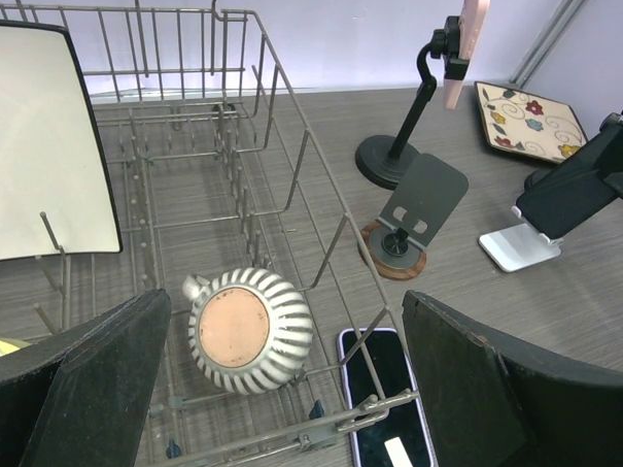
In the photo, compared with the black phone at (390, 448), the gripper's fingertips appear higher.
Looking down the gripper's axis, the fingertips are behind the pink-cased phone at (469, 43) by 14 inches.
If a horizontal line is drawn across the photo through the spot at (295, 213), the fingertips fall below it.
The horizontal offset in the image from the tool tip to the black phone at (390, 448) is 4 inches right.
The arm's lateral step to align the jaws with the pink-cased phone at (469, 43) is 8 inches right.
